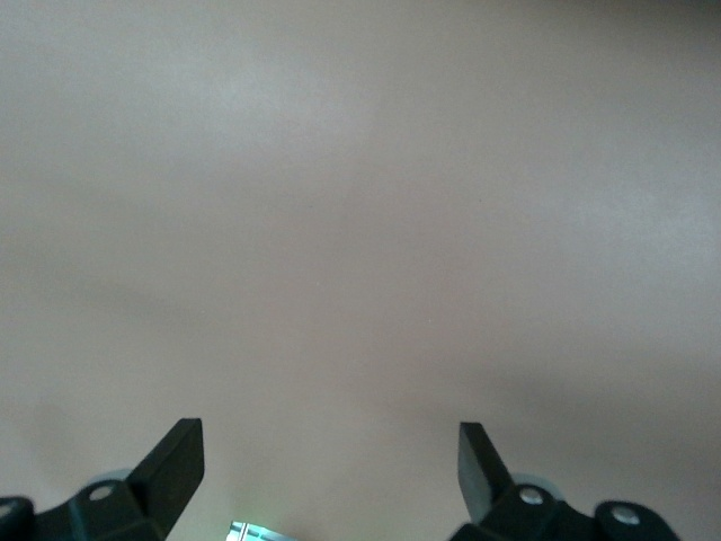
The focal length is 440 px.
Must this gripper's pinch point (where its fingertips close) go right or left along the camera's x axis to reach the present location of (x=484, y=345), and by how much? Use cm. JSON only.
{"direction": "right", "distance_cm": 17.5}

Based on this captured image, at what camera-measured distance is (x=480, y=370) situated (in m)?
0.592

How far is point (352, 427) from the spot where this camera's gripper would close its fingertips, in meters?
0.482

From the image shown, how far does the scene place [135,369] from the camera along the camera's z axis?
633 mm

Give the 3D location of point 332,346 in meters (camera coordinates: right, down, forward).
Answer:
(-0.042, 0.103, 0.604)

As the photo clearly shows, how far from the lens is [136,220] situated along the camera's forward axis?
0.601 meters

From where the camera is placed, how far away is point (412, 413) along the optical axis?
608 mm

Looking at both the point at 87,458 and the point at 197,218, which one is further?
the point at 87,458

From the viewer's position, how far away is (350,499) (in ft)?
2.082

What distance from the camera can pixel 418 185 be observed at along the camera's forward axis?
0.566 m

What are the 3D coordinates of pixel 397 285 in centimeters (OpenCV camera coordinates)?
(4.5, 1.8, 58.6)

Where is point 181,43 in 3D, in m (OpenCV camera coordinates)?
(-0.237, -0.299, 0.565)

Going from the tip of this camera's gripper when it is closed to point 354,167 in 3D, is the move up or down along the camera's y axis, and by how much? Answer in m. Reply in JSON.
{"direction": "up", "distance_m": 0.196}

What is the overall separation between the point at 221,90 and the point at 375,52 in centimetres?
20.7

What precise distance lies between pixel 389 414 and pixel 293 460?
159 millimetres

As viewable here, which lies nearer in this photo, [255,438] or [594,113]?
[594,113]

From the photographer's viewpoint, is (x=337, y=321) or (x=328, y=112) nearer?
(x=328, y=112)

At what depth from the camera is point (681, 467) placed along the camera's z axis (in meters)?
0.588

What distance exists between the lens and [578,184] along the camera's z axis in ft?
1.805

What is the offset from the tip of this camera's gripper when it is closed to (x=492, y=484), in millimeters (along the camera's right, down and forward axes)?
(46, -2, -45)

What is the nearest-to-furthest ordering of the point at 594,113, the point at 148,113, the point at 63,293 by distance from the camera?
the point at 594,113 → the point at 148,113 → the point at 63,293

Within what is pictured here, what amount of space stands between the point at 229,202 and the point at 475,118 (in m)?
0.340

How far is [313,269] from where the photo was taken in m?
0.591

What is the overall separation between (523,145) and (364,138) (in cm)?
20.2

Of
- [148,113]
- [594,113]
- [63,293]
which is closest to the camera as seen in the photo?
[594,113]

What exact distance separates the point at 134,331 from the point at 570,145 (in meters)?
0.644

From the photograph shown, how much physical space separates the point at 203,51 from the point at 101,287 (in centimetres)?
35.6
